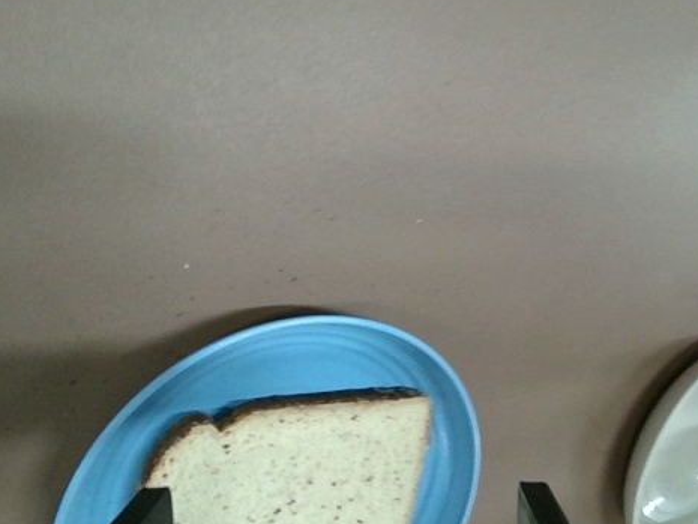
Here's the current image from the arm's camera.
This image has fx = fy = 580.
- the blue plate located at (323, 353) left or right of hand: Left.
- L/R of the bread slice located at (299, 499) w.r.t. gripper: Left.
- Hand cam up/down from the gripper's centerline for the blue plate located at (323, 353): Up.
